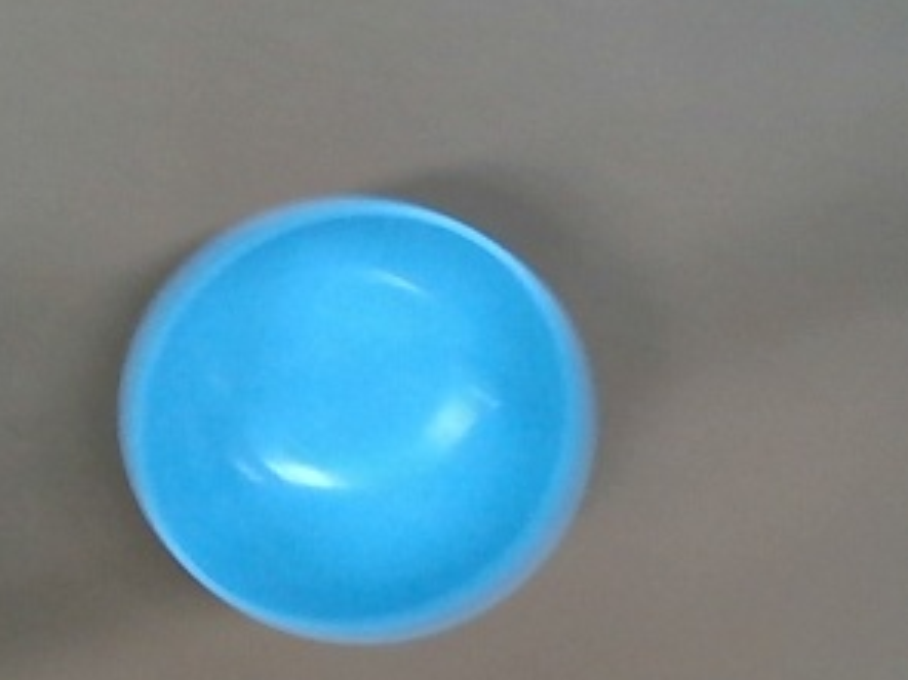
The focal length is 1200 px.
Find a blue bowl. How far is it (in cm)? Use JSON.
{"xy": [355, 398], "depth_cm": 39.2}
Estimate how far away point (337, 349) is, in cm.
38.6
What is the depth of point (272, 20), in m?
0.362
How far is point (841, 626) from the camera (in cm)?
45.4
